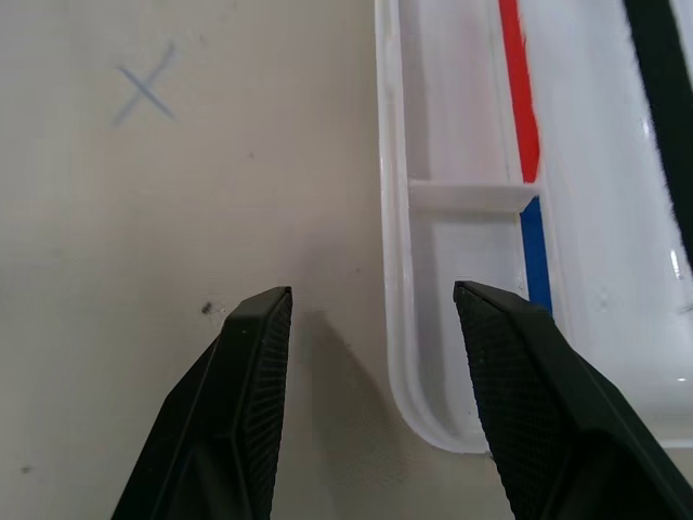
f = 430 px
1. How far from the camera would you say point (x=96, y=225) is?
~12.3 cm
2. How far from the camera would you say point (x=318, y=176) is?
~12.4 cm
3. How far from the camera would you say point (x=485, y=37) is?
~13.9 cm
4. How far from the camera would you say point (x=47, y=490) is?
~10.2 cm
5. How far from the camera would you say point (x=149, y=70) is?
~13.6 cm
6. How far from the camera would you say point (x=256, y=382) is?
~6.7 cm
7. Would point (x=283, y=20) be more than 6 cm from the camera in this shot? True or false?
True
